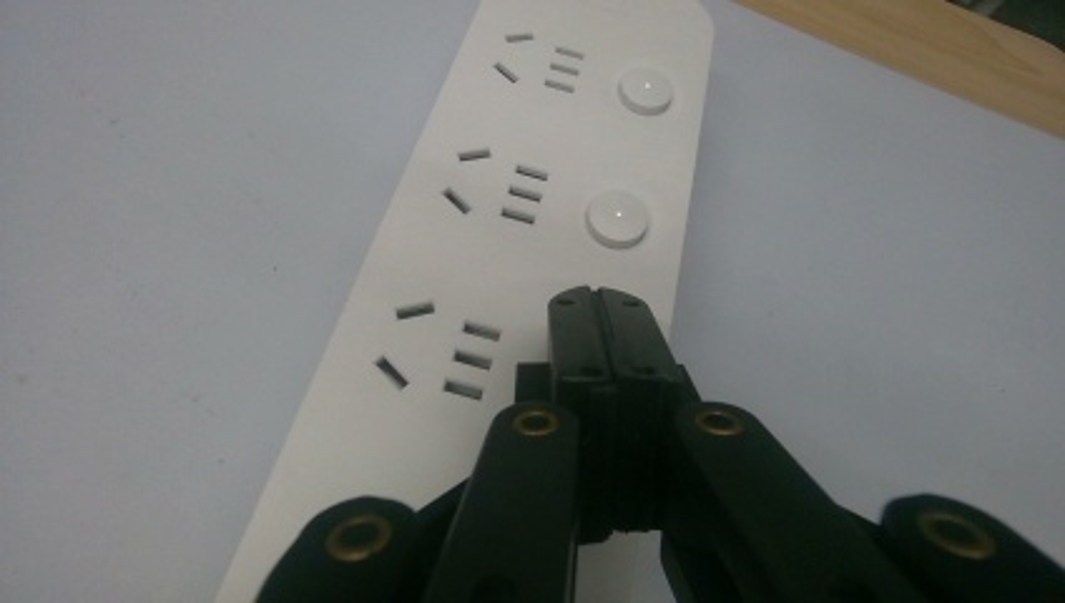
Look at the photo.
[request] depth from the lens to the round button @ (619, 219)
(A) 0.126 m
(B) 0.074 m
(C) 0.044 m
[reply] (A) 0.126 m
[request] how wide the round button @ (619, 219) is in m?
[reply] 0.014 m.
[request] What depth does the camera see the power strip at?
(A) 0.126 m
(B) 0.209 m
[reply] (A) 0.126 m
